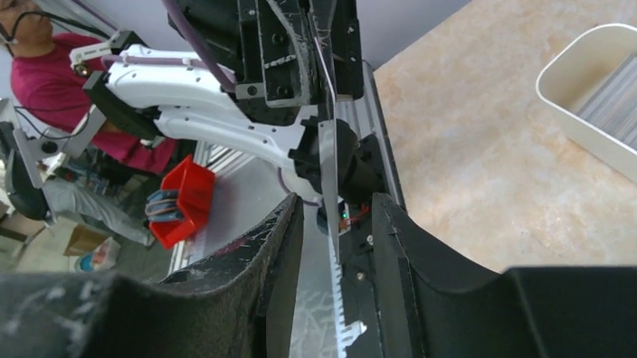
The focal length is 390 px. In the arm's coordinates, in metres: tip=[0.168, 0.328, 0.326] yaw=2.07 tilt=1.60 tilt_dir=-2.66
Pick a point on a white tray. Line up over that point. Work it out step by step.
White tray: pixel (574, 74)
Where the gripper would land: below the picture
Offset right in the picture ≈ 0.116 m
Offset up in the picture ≈ 0.249 m
Picture right, in the arm's axes = (cos(yaw), sin(yaw)) = (cos(2.07), sin(2.07)) = (-0.479, 0.878)
Picture up, in the arm's axes = (-sin(yaw), cos(yaw)) = (-0.878, -0.479)
Move = offset right × picture right + offset up × picture up = 0.116 × (-0.479, 0.878) + 0.249 × (-0.878, -0.479) = (-0.274, -0.017) m
New position = tip + move = (0.168, 0.328) + (-0.274, -0.017) = (-0.106, 0.311) m
Length of the move = √((-0.274)² + (-0.017)²) = 0.275 m
Already lined up (within 0.02 m)? 0.275 ≥ 0.02, so no
